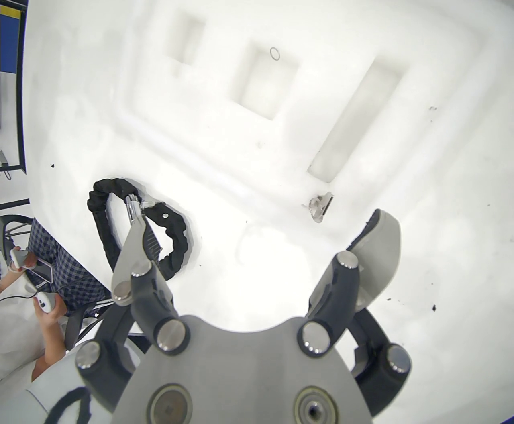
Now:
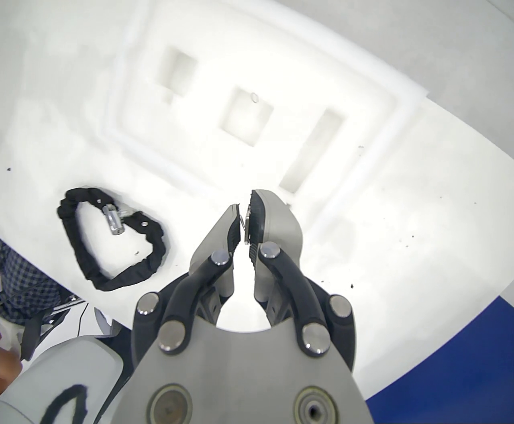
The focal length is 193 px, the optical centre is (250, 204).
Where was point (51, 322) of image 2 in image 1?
[96, 315]
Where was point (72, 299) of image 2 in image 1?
hidden
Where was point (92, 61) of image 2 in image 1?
[115, 46]
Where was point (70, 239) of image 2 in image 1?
[100, 232]
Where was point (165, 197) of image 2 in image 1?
[186, 187]
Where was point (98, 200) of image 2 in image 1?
[122, 191]
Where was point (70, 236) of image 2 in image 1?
[99, 229]
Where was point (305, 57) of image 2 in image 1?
out of view
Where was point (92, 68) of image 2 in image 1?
[115, 54]
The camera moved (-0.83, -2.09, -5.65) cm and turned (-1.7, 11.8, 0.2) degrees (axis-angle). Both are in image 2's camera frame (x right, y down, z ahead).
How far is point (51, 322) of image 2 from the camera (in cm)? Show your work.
Same point in image 1: (96, 315)
Lens distortion: too large to triangulate
Depth by eye ≈ 70.3 cm
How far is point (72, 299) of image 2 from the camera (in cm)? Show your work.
Same point in image 1: hidden, so can't triangulate
Depth by eye ≈ 72.9 cm
